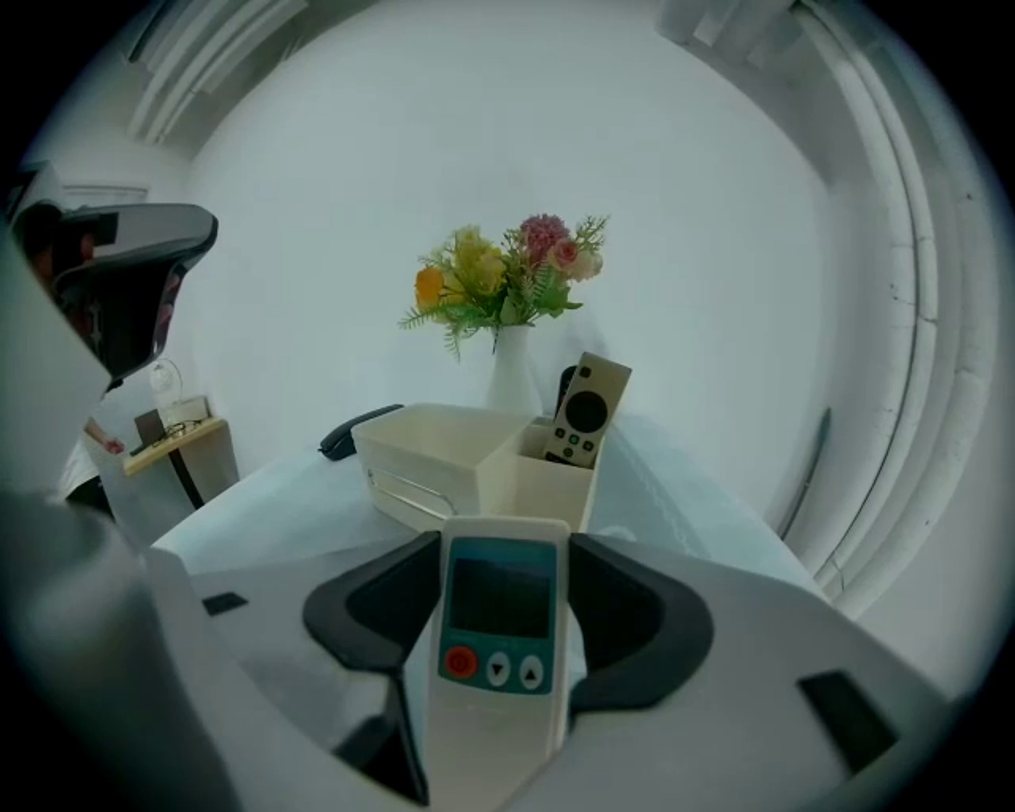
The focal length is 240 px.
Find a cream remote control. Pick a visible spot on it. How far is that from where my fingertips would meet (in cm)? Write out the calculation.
Where the fingertips would meet: pixel (492, 523), depth ≈ 10.7 cm
Cream remote control: pixel (590, 405), depth ≈ 18.6 cm
Ahead = object depth − fingertip depth = 18.6 − 10.7 = 7.9 cm
Right of the fingertips ≈ 7.4 cm
Down from the fingertips ≈ -5.8 cm
Distance = √(ahead² + right² + down²) = √(7.9² + 7.4² + (-5.8)²) = 12.3 cm
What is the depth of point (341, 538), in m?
0.213
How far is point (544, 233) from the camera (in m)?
0.243
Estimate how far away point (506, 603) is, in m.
0.078
